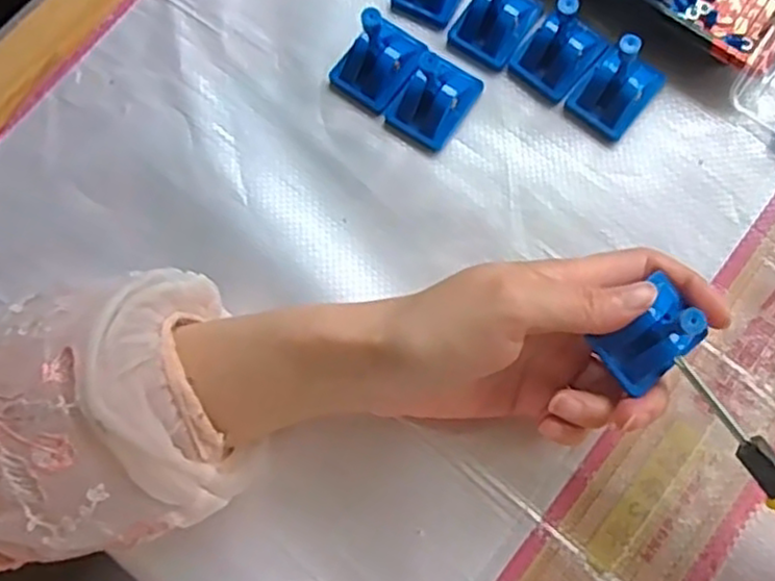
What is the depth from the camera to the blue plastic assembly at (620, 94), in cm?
35.6
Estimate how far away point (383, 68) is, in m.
0.344
